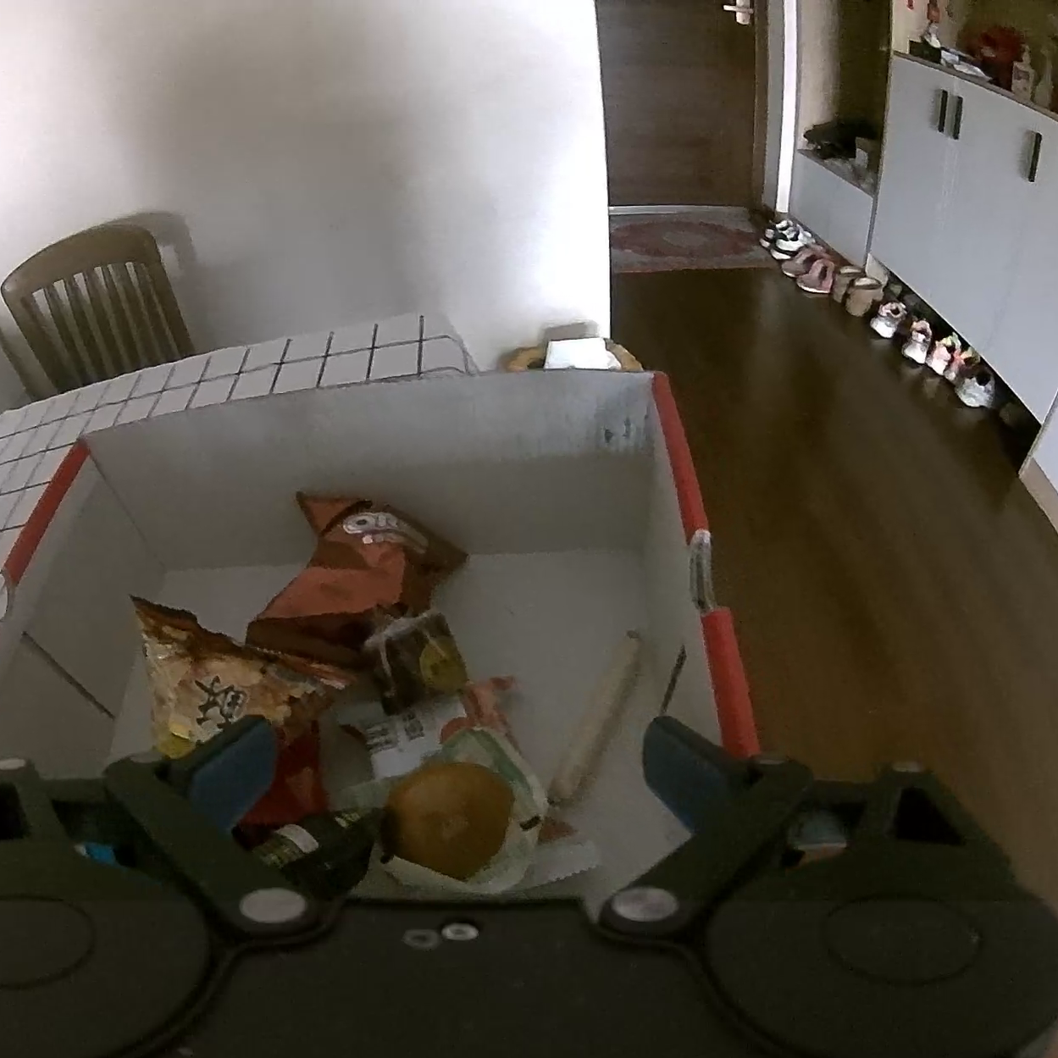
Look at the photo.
Were the wrist camera rolled upside down about its lens axis, would the dark small packet at (417, 661) show up to the left or right of the wooden chair at (95, 306)?
Options: right | left
Answer: left
Sweeping your gaze down the frame from its upper edge, which would you notice first, the dark small packet at (417, 661) or the wooden chair at (95, 306)?
Options: the wooden chair | the dark small packet
Answer: the wooden chair
If I flick the wooden chair at (95, 306) sideways toward whichever left-or-right border of the image is farthest, does it go right or left?
Options: right | left
Answer: right
Which vertical rule-of-thirds line is the brown chip bag at (357, 568) farther from: left or right?
Options: left | right
Answer: right
If the wooden chair at (95, 306) is ranked as more distant from the camera than the dark small packet at (417, 661), is that ranking correct or wrong?
Options: correct | wrong
Answer: correct
In a depth map from this camera where larger values mean farther, would the wooden chair at (95, 306) have a smaller value than the bun packet at (451, 805)?
Options: no | yes
Answer: no
